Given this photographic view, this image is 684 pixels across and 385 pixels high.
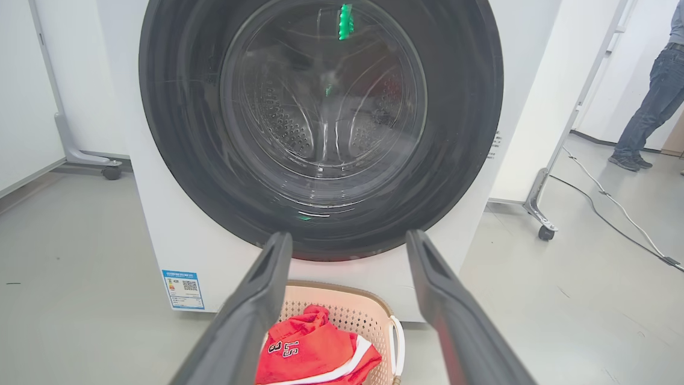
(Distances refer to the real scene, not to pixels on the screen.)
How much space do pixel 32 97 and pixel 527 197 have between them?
1800 millimetres

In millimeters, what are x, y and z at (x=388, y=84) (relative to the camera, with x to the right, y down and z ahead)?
(69, -160, 440)

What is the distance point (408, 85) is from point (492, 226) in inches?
40.79

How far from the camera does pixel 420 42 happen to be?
1.274ft

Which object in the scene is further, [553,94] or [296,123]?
[553,94]

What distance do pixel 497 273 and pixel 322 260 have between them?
72.9 cm

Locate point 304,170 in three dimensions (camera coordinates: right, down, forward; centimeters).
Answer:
(-6.1, -3.7, 49.4)

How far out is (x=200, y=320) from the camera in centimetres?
60.8

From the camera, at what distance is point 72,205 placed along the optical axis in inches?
34.71

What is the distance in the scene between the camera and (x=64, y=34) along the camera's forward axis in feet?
2.95

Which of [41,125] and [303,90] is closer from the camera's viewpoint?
[303,90]

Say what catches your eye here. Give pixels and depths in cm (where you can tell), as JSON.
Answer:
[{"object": "person", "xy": [674, 79]}, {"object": "washing machine door", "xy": [186, 127], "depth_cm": 42.4}]

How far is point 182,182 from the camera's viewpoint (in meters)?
0.46

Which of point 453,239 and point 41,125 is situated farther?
point 41,125

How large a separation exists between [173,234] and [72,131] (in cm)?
90.0

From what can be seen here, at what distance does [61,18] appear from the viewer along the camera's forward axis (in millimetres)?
880

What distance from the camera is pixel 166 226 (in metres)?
0.51

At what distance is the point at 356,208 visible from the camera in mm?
469
